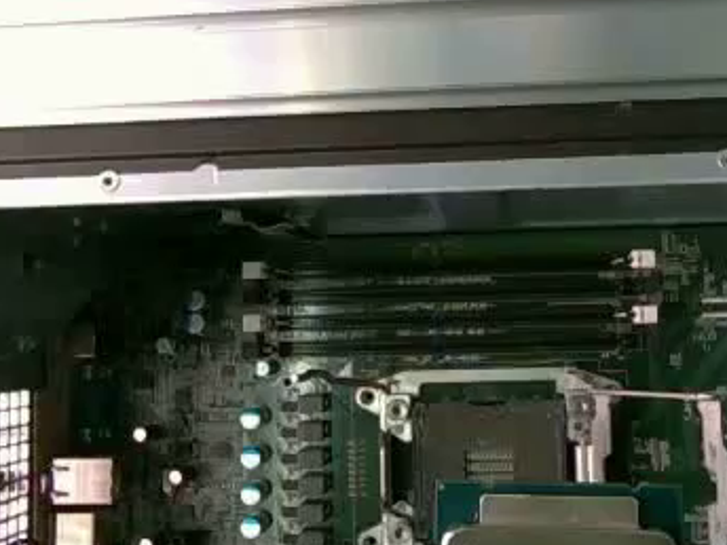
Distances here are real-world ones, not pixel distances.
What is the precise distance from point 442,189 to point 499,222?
0.131 m

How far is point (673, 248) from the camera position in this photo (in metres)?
0.314

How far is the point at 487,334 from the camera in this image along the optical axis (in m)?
0.323

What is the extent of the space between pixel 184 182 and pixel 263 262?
0.134 metres

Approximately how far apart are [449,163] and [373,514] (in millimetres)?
187

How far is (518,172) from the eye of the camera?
179mm

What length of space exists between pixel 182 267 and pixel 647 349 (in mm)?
187

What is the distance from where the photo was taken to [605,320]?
313 mm

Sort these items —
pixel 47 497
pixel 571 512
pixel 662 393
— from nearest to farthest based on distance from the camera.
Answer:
pixel 571 512 → pixel 662 393 → pixel 47 497

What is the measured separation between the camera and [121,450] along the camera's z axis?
345 mm

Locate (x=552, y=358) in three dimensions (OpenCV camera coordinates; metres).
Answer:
(0.073, 0.033, 0.318)

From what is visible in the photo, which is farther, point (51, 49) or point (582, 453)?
point (51, 49)

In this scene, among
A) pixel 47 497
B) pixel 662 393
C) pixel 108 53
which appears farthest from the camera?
pixel 108 53

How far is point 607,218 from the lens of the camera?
307mm

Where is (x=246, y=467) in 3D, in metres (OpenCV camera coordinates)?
(-0.044, 0.075, 0.331)

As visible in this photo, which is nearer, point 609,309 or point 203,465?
point 609,309

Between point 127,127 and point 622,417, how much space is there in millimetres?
212

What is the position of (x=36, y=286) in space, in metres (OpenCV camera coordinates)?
(-0.101, 0.004, 0.274)

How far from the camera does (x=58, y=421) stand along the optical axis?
33.0 centimetres

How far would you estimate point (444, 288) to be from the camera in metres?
0.327

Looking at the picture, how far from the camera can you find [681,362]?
0.311 meters

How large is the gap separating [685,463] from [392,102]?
0.629 ft
